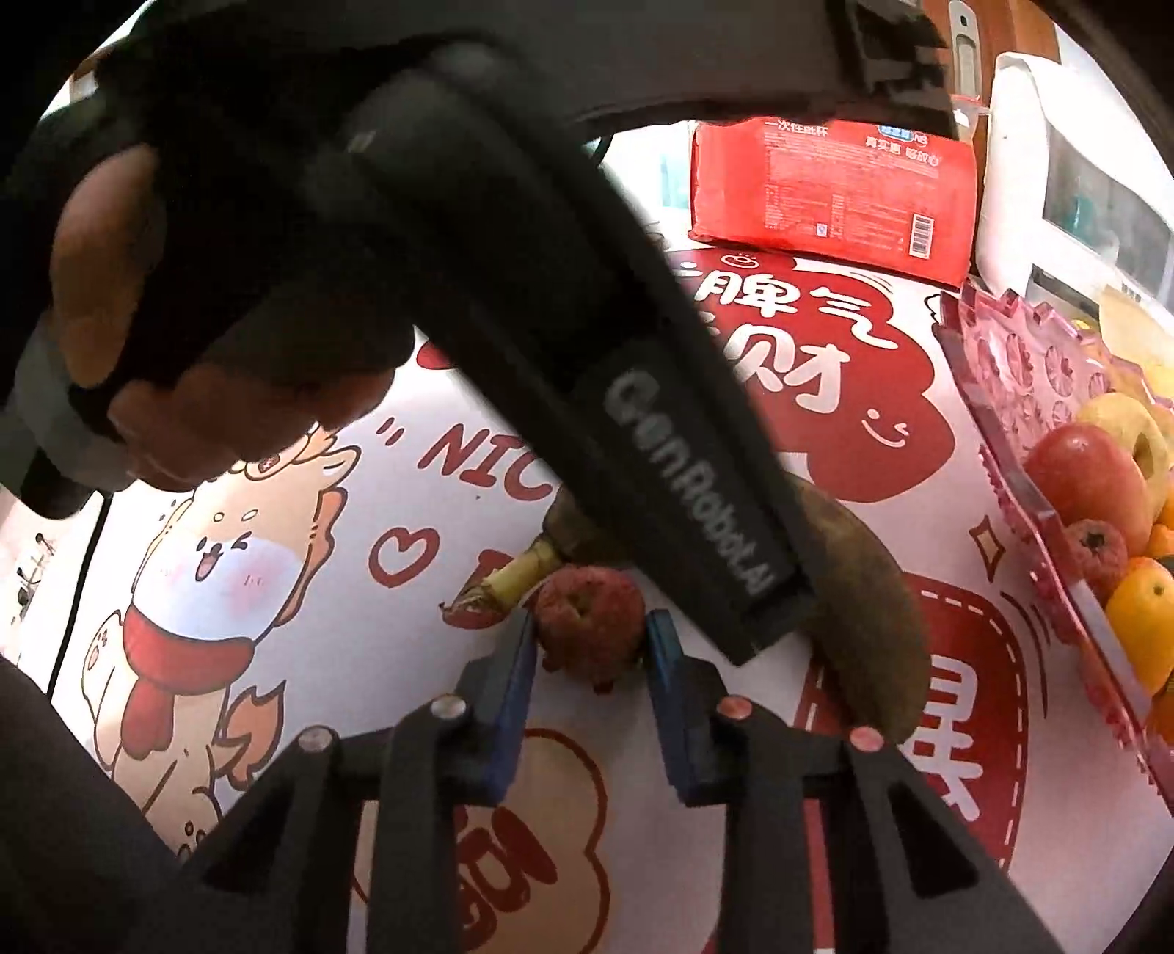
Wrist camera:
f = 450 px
width of the small rough red fruit located at [588, 610]? In inches, please. Roughly is fine. Number only.
=> 1
For this image, determine the depth of the small rough red fruit located at [588, 610]. In inches, please. Roughly is fine. Number only.
=> 4
